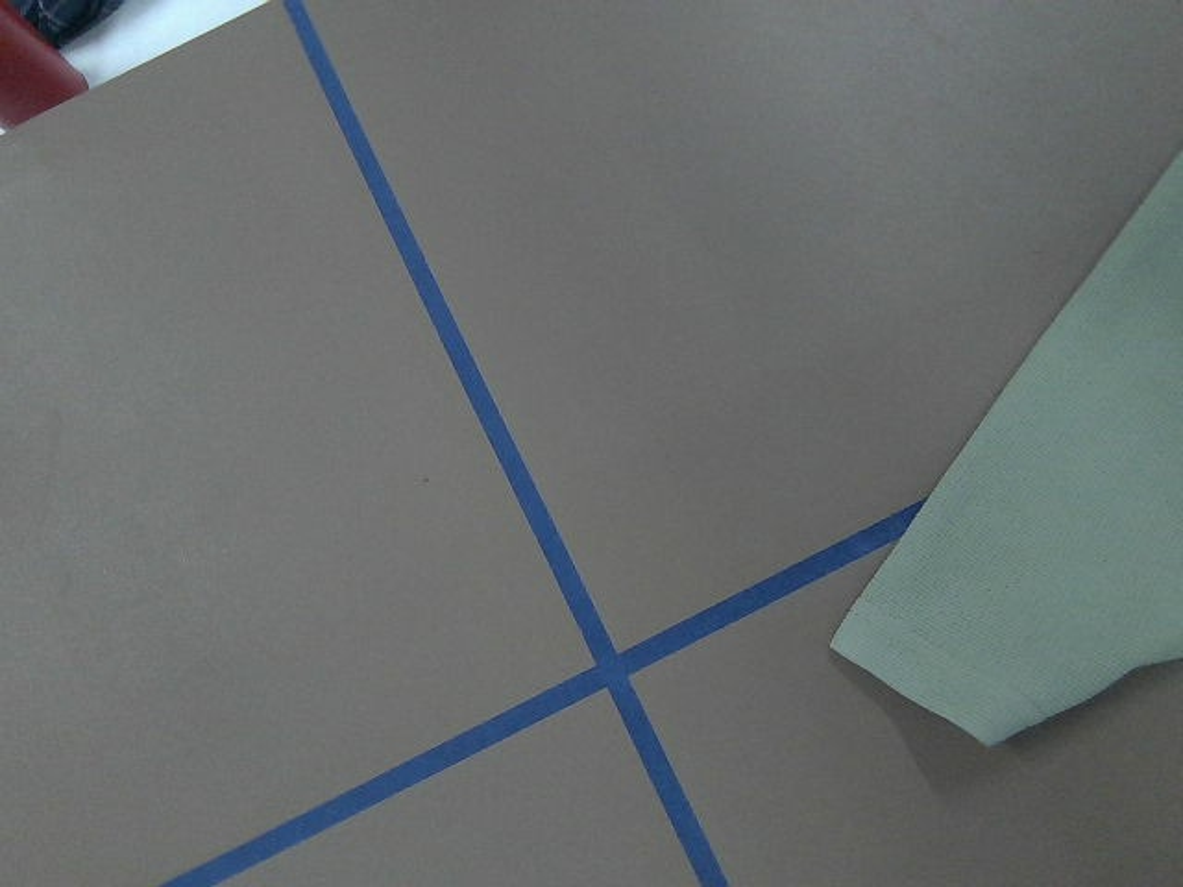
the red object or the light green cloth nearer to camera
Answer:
the light green cloth
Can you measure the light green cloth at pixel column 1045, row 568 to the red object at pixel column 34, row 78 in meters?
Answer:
around 0.643 meters
